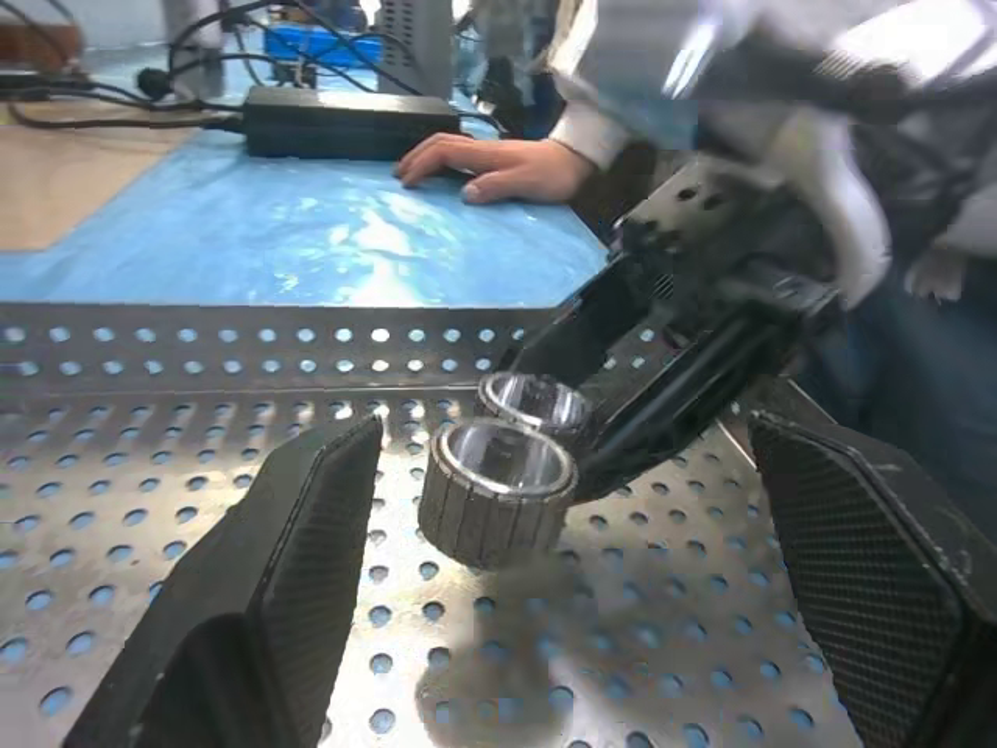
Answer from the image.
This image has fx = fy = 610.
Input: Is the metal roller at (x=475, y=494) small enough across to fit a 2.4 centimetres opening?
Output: nope
